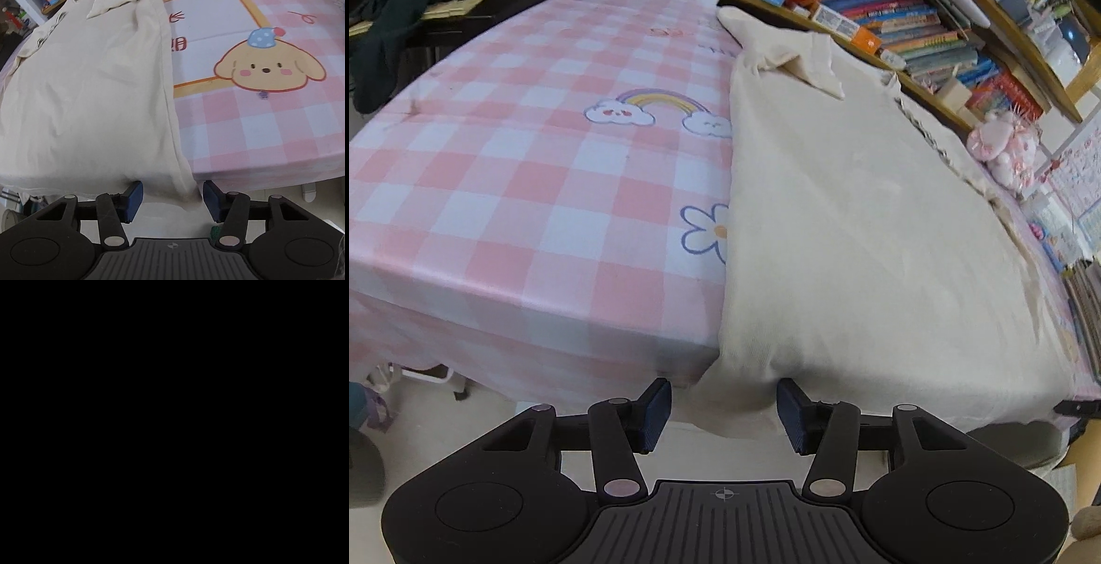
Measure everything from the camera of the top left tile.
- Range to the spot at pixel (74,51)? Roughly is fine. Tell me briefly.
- That's 0.27 m.
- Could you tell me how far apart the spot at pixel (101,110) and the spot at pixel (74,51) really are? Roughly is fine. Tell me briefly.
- 0.17 m or so.
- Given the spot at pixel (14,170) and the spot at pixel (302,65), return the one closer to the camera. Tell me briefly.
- That's the spot at pixel (302,65).
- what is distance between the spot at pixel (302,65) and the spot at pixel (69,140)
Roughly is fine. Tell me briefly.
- It comes to 0.24 m.
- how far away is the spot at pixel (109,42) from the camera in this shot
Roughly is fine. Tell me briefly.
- Estimated at 0.24 m.
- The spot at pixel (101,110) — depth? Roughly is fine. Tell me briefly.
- The spot at pixel (101,110) sits about 0.18 m away.
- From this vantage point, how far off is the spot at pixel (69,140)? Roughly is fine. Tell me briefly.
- Depth: 0.18 m.
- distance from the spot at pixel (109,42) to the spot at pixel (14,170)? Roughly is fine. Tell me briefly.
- Roughly 0.22 m.
